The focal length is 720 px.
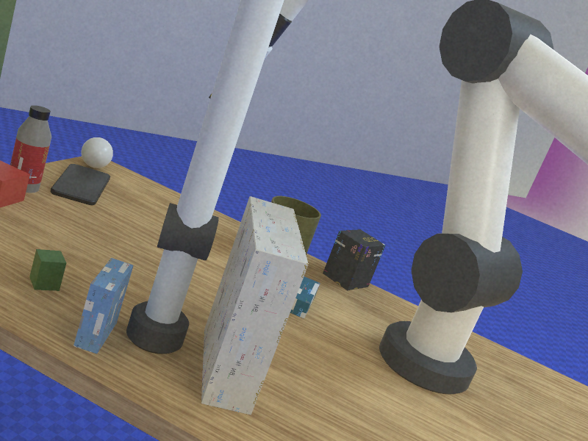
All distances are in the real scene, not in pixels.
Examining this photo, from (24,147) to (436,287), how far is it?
653mm

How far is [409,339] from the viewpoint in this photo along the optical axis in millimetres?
1020

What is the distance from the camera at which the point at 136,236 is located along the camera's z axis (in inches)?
44.28

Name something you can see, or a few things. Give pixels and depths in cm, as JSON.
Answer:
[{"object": "ball", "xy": [97, 152], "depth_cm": 130.8}, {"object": "bottle", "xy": [32, 146], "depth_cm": 110.9}, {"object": "box", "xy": [353, 259], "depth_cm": 119.6}]

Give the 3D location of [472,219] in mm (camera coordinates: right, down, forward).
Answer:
(235, -1, 949)

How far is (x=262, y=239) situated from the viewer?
0.751m

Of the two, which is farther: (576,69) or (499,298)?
(499,298)

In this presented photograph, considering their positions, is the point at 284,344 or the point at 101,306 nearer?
the point at 101,306

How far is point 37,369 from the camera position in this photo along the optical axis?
2.581 feet

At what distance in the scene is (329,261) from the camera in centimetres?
123.0

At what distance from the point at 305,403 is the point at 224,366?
0.446 feet

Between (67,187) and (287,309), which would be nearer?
(287,309)

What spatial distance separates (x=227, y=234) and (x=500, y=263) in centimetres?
49.4

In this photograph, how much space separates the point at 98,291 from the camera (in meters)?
0.777

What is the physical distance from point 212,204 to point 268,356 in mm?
177

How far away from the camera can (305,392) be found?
873 mm

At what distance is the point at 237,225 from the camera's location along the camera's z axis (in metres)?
1.316

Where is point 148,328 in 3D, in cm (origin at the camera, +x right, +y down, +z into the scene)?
(-16.6, 12.4, 82.8)
